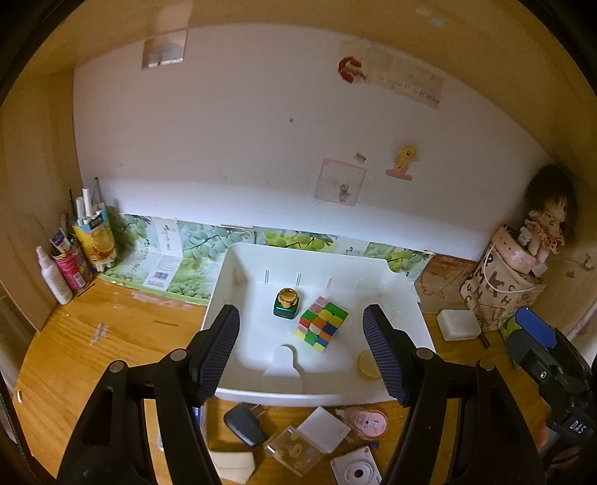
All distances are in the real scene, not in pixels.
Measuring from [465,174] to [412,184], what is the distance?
0.12 m

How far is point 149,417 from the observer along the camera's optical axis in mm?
198

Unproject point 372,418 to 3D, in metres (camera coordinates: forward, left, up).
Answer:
(0.239, -0.101, -0.230)

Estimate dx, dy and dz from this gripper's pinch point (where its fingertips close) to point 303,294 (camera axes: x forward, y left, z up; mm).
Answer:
(292, -8, -47)

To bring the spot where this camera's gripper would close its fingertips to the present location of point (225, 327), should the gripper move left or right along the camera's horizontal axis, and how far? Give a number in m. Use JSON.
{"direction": "left", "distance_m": 0.033}

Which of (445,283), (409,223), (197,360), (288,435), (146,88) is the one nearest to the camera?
(197,360)

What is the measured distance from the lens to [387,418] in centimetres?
25.3

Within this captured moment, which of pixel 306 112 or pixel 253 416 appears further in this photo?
pixel 306 112

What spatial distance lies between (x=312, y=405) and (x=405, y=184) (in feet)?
1.19

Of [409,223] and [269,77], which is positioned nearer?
[269,77]

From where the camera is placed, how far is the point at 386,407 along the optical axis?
267 millimetres

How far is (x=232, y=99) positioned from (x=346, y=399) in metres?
0.42

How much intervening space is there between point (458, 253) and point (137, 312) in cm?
67.0

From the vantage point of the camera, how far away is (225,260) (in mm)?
343

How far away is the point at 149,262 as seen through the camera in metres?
0.42

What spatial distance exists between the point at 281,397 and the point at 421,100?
432 mm

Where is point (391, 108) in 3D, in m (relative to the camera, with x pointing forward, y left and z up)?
(0.269, -0.136, 0.209)

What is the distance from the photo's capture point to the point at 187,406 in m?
0.05

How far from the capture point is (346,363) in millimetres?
324

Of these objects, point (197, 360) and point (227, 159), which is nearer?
point (197, 360)

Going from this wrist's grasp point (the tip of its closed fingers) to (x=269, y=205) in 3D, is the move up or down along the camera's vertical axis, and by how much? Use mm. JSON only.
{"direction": "up", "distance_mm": 109}

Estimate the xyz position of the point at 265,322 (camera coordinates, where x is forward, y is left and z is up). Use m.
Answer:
(0.363, 0.055, -0.119)

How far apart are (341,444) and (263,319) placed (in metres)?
0.24

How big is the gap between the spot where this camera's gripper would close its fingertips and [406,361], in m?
0.07

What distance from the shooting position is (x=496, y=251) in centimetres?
37.3

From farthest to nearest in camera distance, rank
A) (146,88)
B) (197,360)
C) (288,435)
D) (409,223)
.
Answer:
(409,223)
(146,88)
(288,435)
(197,360)

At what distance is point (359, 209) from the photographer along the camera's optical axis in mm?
378
